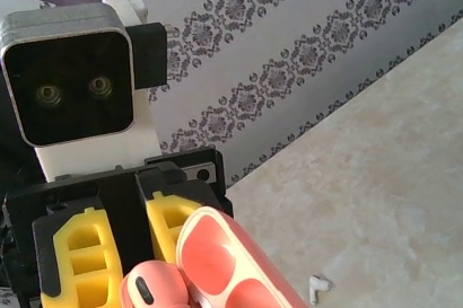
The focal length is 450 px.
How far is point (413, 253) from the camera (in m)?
0.455
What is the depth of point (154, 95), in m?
0.686
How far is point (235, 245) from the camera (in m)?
0.108
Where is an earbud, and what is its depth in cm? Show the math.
Location: (155, 283)
Endpoints: (128, 289), (185, 285)
Apparent size = √((185 - 128)² + (289 - 285)²) = 57 px
True size ≈ 1.5 cm
Depth = focal length × true size / apparent size = 450 × 1.5 / 57 = 11.8 cm
